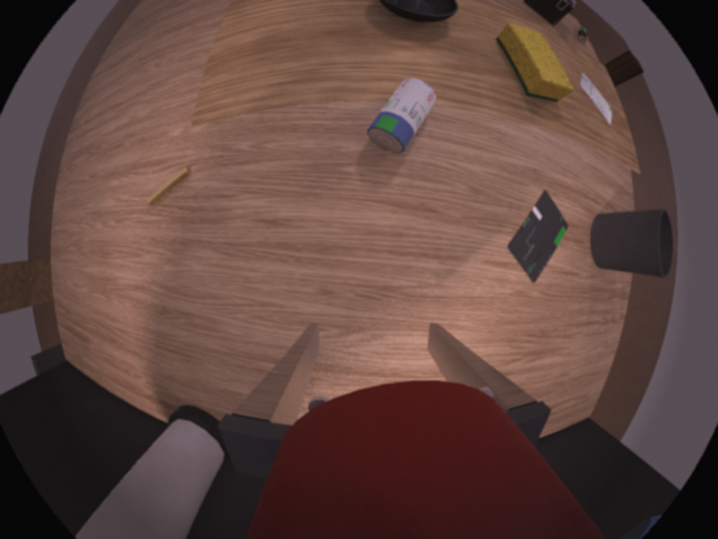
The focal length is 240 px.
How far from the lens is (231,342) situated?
0.646ft

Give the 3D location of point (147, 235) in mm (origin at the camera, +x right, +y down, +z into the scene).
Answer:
(-221, -36, 183)

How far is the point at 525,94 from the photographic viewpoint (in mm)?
182

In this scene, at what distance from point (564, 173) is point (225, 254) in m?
0.366

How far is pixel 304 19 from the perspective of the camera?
0.165 meters

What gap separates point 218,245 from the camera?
0.188 m

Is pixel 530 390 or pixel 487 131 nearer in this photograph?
pixel 487 131

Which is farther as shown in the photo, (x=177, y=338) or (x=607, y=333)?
(x=607, y=333)

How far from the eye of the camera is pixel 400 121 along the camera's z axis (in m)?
0.152

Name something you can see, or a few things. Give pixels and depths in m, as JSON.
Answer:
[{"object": "mug", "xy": [619, 242], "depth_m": 0.154}, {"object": "bowl", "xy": [424, 8], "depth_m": 0.162}, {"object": "card", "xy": [538, 237], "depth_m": 0.197}, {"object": "sponge", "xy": [531, 67], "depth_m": 0.151}, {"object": "battery", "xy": [402, 116], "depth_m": 0.152}]

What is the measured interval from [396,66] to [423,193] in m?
0.136

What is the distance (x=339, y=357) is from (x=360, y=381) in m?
0.031

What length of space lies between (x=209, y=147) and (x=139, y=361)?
0.864 feet

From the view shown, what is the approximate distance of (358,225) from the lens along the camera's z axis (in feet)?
0.627

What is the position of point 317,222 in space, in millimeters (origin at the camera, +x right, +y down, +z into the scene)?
(-33, -38, 190)

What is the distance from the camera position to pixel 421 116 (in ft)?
0.520

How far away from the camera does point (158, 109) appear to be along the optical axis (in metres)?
0.168
